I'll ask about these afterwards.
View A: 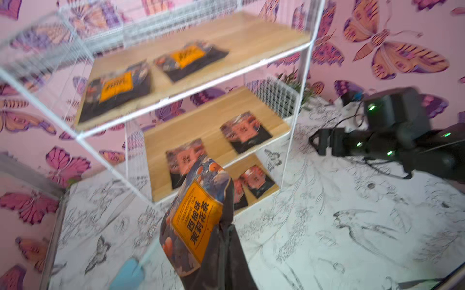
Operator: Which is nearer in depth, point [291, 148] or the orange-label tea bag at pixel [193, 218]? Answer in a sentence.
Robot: I'd say the orange-label tea bag at pixel [193, 218].
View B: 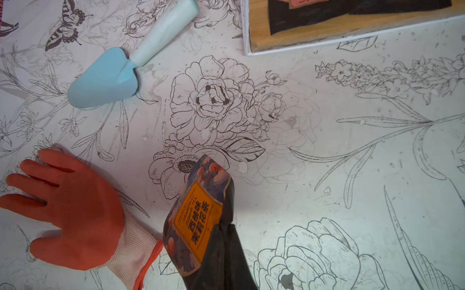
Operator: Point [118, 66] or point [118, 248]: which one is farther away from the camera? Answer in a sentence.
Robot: Point [118, 66] is the more distant one.
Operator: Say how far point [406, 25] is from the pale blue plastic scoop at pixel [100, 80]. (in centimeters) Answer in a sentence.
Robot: I'd say 35.3 centimetres.
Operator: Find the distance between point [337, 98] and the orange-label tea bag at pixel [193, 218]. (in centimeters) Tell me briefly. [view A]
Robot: Straight line: 82.1 centimetres.
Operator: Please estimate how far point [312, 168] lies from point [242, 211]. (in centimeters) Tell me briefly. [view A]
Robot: Around 27.2 centimetres, point to point.
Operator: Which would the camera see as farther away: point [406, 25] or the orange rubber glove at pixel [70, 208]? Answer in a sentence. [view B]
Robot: It's the orange rubber glove at pixel [70, 208].
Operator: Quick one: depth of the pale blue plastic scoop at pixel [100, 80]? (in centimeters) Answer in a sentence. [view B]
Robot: I'd say 21.5 centimetres.
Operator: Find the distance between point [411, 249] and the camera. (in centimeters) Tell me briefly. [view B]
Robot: Somewhere near 15.0 centimetres.
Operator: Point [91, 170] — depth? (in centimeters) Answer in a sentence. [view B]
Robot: I'd estimate 20.9 centimetres.
